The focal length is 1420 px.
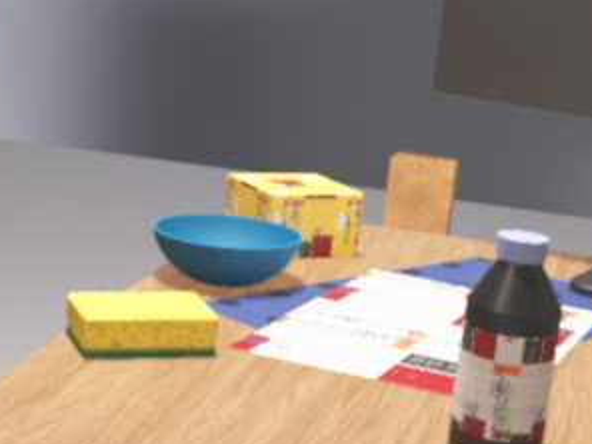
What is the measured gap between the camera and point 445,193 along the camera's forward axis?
275.4 centimetres

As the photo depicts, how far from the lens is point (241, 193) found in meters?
1.325

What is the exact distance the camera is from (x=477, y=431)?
2.731 feet

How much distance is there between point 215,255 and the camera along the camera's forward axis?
3.716 feet
